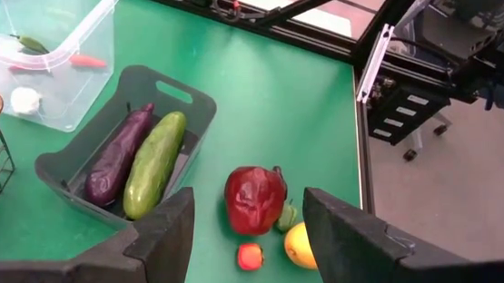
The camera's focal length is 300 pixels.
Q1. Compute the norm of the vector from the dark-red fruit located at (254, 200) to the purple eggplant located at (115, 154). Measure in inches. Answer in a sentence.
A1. From the dark-red fruit located at (254, 200) to the purple eggplant located at (115, 154) it is 7.1 in.

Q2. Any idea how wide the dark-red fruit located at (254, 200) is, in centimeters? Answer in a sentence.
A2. The width of the dark-red fruit located at (254, 200) is 7.2 cm.

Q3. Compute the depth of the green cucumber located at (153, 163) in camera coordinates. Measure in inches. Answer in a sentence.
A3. The z-distance from the camera to the green cucumber located at (153, 163) is 14.3 in.

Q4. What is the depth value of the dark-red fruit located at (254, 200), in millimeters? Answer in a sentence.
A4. The depth of the dark-red fruit located at (254, 200) is 342 mm.

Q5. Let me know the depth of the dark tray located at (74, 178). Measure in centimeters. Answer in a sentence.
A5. The distance between the lens and the dark tray located at (74, 178) is 37.6 cm.

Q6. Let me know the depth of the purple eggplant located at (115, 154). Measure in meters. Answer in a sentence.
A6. The camera is separated from the purple eggplant located at (115, 154) by 0.366 m.

